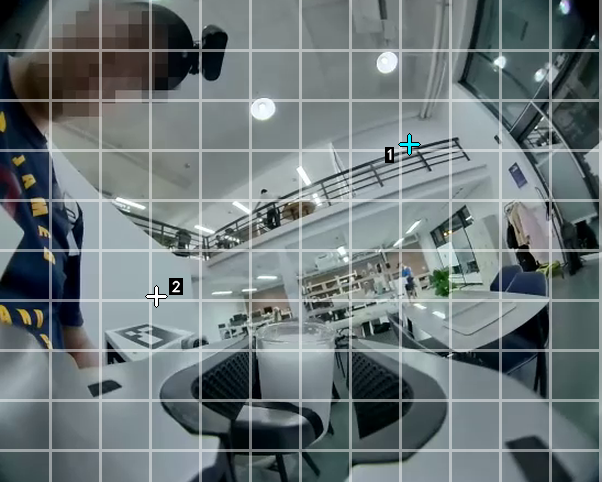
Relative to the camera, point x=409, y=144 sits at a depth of 11.8ft.
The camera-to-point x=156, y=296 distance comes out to 5.1ft.
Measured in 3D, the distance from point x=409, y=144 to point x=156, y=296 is 19.3ft.
